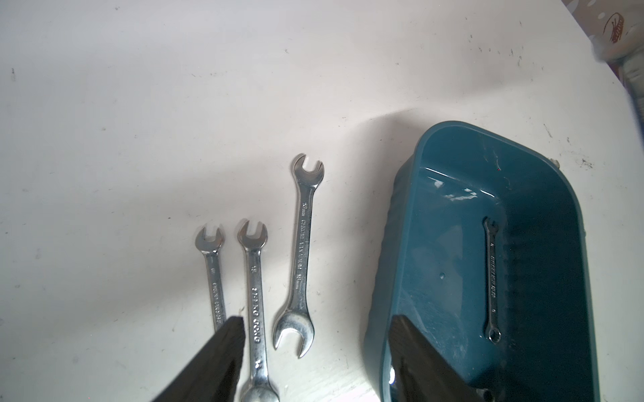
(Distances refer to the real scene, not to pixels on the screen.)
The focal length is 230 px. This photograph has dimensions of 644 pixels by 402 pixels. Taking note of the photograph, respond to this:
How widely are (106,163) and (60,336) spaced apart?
0.13 meters

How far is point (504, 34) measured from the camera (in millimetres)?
367

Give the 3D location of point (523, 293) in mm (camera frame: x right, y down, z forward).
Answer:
(206, 91, 226)

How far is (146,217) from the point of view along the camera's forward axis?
7.90 inches

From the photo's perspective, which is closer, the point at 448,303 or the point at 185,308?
the point at 185,308

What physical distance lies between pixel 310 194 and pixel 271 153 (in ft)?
0.19

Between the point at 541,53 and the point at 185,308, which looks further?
the point at 541,53

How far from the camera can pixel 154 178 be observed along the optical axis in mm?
211

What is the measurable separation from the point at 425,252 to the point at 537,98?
1.013ft

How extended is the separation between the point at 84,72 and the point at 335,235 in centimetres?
29.6

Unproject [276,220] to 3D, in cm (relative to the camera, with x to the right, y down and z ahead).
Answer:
(-4.2, 2.1, 22.0)

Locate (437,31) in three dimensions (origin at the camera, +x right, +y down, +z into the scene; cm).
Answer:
(17.8, -23.4, 33.9)

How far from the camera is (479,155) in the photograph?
0.23 m

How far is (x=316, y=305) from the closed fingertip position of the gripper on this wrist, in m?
0.12

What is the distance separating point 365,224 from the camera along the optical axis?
235mm

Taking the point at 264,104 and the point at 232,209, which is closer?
the point at 232,209

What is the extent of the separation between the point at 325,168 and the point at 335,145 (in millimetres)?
30

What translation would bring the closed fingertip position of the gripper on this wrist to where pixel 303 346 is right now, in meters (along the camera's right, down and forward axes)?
(-0.014, 0.070, 0.099)

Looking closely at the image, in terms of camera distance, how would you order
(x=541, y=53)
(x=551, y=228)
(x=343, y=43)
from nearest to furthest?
(x=551, y=228) < (x=343, y=43) < (x=541, y=53)

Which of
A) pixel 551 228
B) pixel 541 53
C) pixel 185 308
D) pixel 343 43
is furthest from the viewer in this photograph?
pixel 541 53

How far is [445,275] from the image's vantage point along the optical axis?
23.3 cm

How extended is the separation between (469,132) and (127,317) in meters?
0.33

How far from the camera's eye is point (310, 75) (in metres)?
0.27

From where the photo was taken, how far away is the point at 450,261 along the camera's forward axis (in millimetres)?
239

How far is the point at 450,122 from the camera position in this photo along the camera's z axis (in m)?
0.20

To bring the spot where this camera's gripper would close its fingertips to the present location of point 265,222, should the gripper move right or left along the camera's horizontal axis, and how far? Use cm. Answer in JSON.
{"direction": "left", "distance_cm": 5.2}

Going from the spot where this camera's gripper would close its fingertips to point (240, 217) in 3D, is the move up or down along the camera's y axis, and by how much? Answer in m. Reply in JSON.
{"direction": "up", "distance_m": 0.033}
